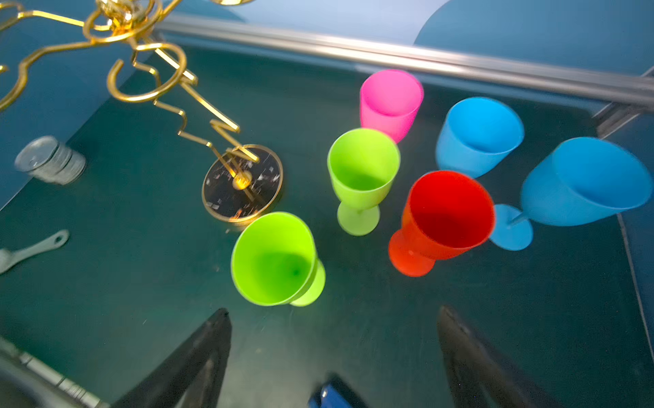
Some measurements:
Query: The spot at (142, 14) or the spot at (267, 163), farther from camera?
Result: The spot at (267, 163) lies farther out.
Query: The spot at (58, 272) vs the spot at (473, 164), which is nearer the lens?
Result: It's the spot at (473, 164).
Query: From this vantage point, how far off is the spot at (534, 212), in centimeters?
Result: It's 28.9 cm away.
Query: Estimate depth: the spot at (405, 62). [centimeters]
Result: Somewhere near 49.4 cm.
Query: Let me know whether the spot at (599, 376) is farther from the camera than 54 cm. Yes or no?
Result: no
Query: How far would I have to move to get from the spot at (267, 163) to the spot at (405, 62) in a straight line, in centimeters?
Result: 35.4 cm
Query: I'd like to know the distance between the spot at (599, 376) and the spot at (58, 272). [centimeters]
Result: ~83.6 cm
